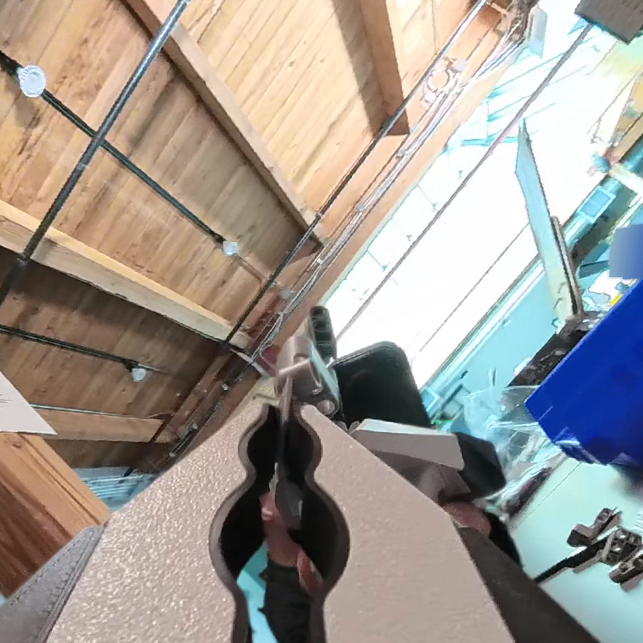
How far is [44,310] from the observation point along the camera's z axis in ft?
12.369

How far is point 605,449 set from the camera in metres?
0.456

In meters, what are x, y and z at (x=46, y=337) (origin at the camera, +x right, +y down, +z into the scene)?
(-1.847, 0.145, 3.867)

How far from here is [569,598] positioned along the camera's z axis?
0.353m

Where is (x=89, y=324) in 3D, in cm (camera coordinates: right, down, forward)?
(-168.2, 6.3, 419.8)

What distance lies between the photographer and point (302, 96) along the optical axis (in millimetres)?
4819

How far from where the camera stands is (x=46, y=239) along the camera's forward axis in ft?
10.394

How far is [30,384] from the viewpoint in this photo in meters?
4.014

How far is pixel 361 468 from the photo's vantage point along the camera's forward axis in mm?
106

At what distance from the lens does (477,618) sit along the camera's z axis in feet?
0.239

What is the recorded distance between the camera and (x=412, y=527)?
9.1cm
